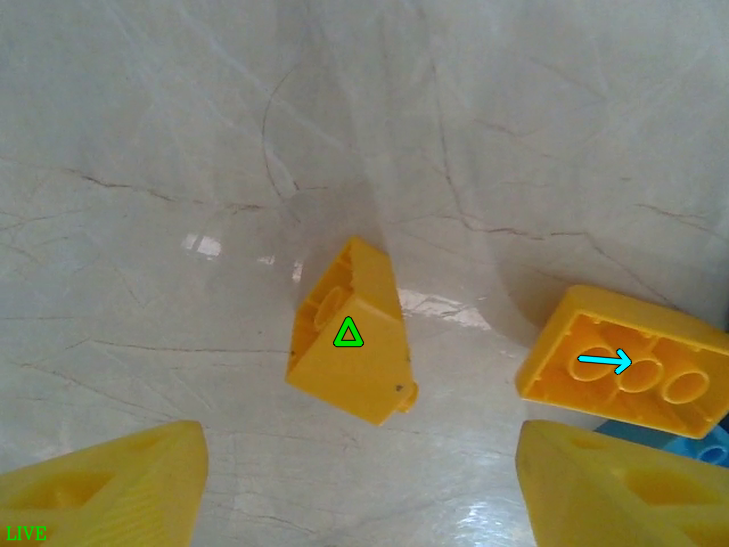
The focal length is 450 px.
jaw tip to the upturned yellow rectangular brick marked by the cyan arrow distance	80 millimeters
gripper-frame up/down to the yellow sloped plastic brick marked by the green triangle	up 16 millimeters
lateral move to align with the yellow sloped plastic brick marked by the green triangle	left 3 millimeters
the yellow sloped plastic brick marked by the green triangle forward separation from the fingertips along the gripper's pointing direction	18 millimeters
